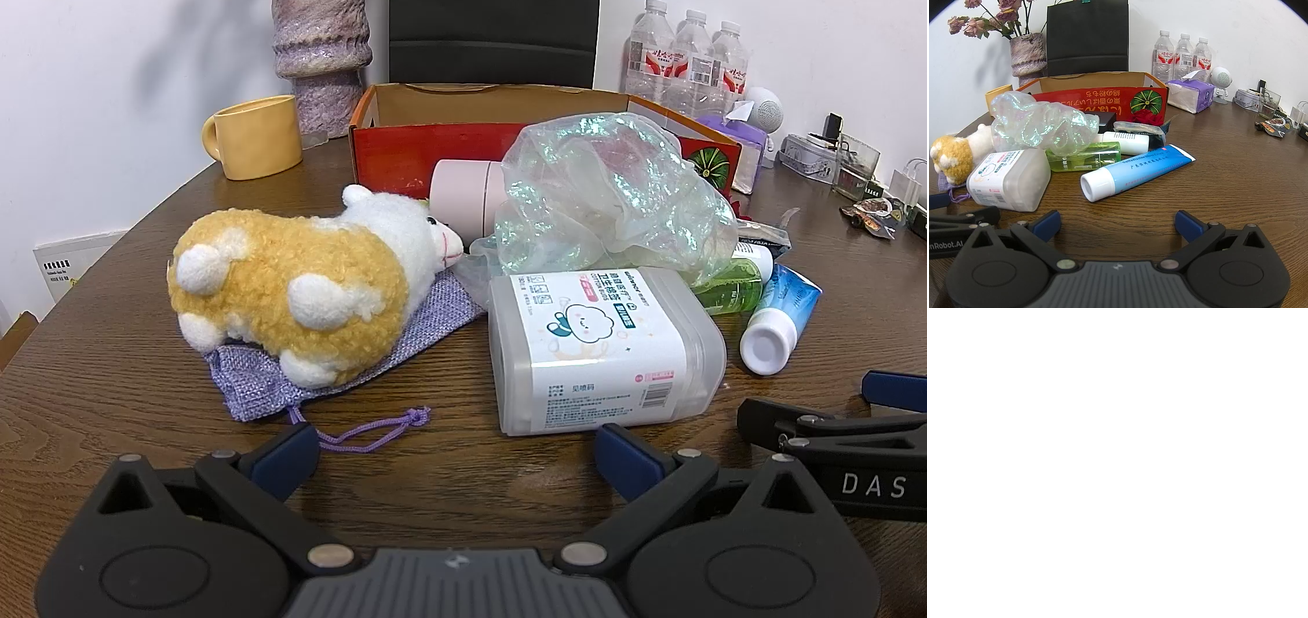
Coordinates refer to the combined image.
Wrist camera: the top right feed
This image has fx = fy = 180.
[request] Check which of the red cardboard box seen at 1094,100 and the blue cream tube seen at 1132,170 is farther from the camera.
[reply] red cardboard box
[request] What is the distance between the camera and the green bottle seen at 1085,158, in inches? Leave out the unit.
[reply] 7.4
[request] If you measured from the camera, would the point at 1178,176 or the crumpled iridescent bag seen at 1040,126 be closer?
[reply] crumpled iridescent bag seen at 1040,126
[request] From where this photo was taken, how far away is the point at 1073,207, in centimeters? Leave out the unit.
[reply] 16.4
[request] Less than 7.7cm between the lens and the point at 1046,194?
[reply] no
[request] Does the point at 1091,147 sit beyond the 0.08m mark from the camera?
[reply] yes
